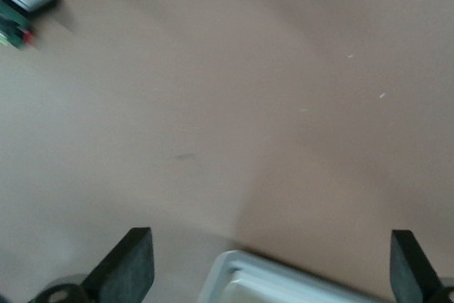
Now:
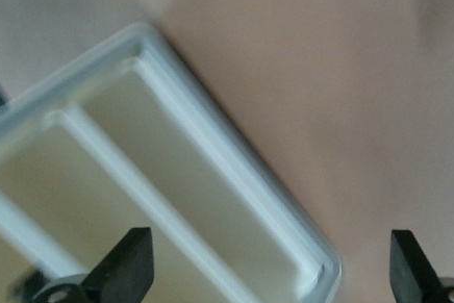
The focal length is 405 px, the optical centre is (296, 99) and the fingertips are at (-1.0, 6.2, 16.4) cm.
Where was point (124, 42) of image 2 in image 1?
[219, 274]
